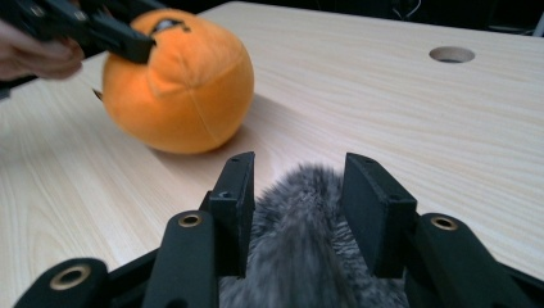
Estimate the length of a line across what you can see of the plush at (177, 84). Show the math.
Physical size ≈ 11.1 cm
Edges: (147, 144), (209, 21)
Size in pixels = √((209 − 147)² + (144 − 21)²) = 138 px
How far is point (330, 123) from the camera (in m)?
0.28
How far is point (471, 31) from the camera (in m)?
0.39
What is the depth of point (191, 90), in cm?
20.0
